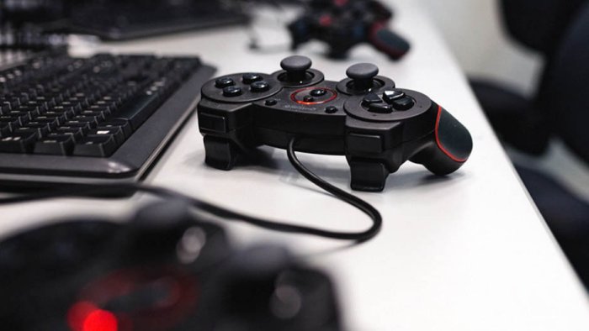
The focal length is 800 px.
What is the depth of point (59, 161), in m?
0.400
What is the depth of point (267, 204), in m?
0.396
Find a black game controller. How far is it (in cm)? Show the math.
Position in the image: (331, 122)
Edge pixels: (198, 107), (470, 139)
Span in the image = sqrt((470 - 198)**2 + (139 - 107)**2) = 274 px
Actual span ~ 14.2 cm
Distance from the camera = focal length * actual span / span in the image = 800 * 14.2 / 274 = 41.5 cm
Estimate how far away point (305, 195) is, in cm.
40.5
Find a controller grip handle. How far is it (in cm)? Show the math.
Position in the image: (446, 145)
Edge pixels: (435, 173), (456, 119)
Span in the image = sqrt((456 - 435)**2 + (173 - 119)**2) = 58 px
Actual span ~ 3.0 cm
Distance from the camera = focal length * actual span / span in the image = 800 * 3.0 / 58 = 41.4 cm
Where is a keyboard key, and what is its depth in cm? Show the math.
Position in the image: (138, 109)
Edge pixels: (114, 118), (157, 97)
Span in the image = sqrt((157 - 114)**2 + (118 - 97)**2) = 48 px
Actual span ~ 2.7 cm
Distance from the camera = focal length * actual span / span in the image = 800 * 2.7 / 48 = 45.0 cm
